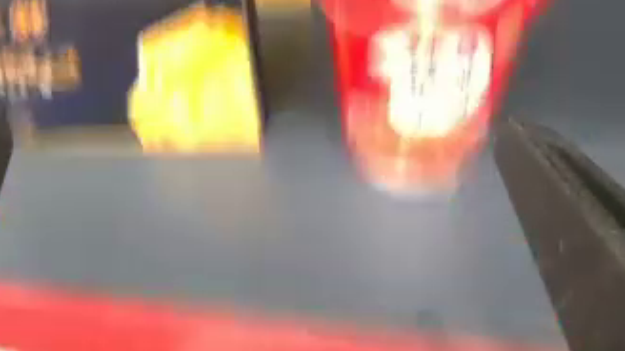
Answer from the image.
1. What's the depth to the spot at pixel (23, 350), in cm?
28.2 centimetres
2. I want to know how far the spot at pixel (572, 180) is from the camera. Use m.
0.112 metres
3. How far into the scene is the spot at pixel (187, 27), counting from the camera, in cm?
27.5 centimetres
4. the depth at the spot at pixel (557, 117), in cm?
31.7 centimetres
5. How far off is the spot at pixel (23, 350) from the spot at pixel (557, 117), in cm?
27.8 centimetres
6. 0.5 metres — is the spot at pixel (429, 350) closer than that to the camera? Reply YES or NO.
YES
